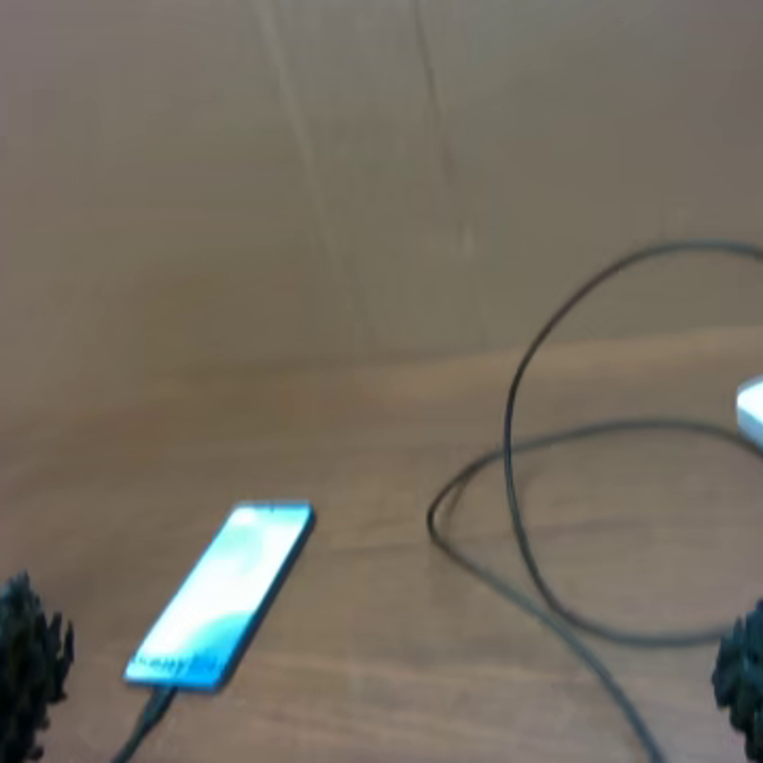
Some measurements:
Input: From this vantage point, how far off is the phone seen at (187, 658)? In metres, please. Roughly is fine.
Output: 0.43 metres
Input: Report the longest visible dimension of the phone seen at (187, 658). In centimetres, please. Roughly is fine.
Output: 16 centimetres
